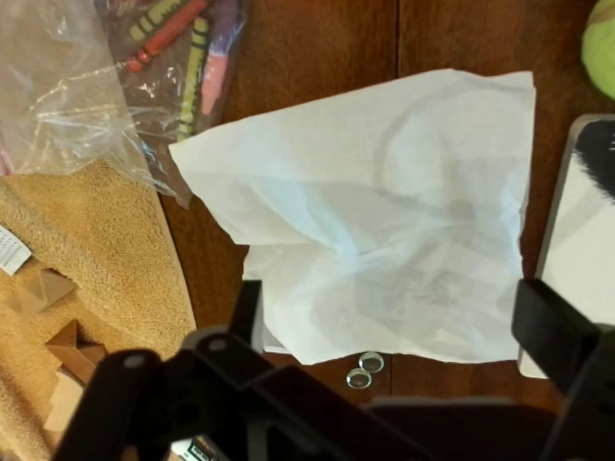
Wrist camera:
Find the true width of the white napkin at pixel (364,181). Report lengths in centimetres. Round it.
18
